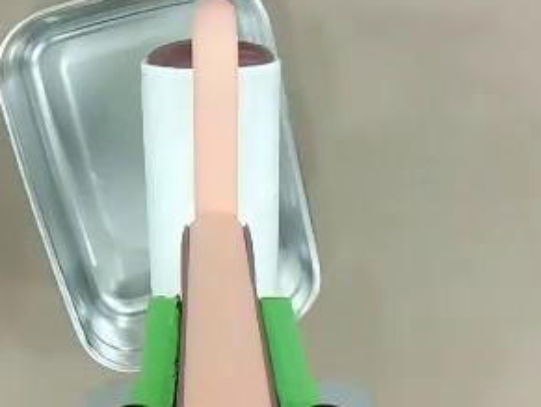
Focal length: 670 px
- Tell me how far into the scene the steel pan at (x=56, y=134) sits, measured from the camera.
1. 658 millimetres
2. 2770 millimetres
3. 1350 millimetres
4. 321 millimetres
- 4
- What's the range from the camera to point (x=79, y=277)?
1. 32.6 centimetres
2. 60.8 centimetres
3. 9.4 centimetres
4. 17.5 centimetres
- 1
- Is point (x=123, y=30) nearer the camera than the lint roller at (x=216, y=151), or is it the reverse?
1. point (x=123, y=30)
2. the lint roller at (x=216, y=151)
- 2
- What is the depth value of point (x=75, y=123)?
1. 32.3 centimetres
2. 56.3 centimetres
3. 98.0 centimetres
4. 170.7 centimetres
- 1
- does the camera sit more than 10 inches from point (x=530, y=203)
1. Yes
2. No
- 1
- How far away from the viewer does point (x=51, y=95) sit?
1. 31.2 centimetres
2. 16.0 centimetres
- 1
